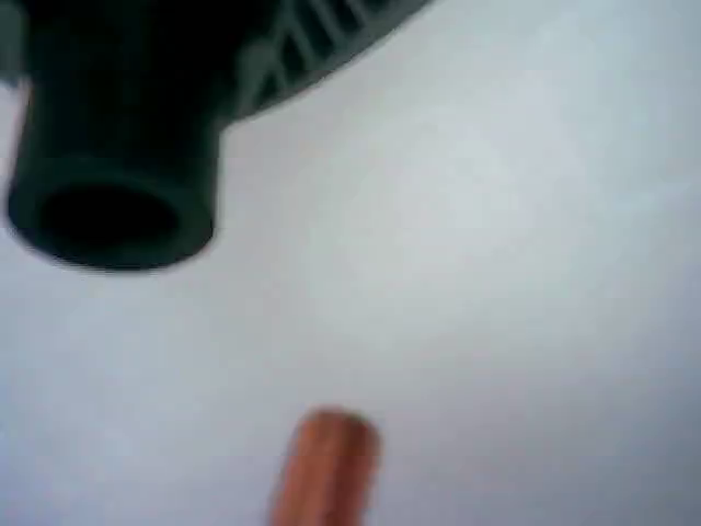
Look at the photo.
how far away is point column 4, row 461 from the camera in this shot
That's 0.205 metres.
